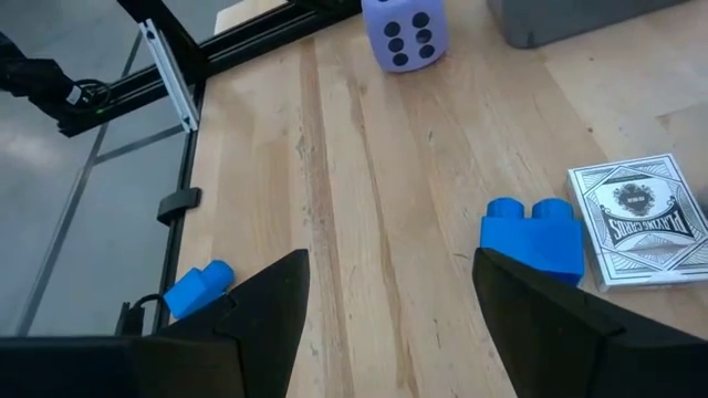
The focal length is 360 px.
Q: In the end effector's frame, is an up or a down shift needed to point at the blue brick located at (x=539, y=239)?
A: down
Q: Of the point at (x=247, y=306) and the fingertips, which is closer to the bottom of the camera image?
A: the point at (x=247, y=306)
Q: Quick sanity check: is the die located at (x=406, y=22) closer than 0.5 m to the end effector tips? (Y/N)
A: Y
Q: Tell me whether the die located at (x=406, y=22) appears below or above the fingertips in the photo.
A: above
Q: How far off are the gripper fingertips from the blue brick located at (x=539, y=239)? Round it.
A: 0.17 m
